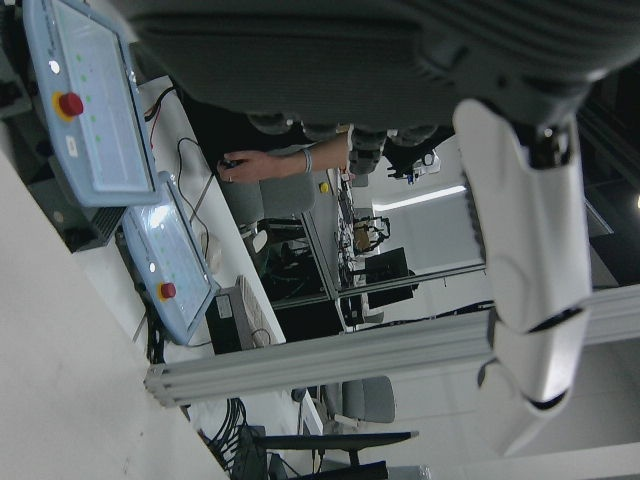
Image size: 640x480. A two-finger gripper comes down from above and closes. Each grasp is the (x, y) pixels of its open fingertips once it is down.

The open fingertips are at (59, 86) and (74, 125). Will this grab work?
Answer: Yes

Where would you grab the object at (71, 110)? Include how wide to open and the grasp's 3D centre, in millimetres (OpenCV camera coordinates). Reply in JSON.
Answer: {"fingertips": [[57, 86], [75, 125]], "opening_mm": 48, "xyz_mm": [-317, -164, 574]}

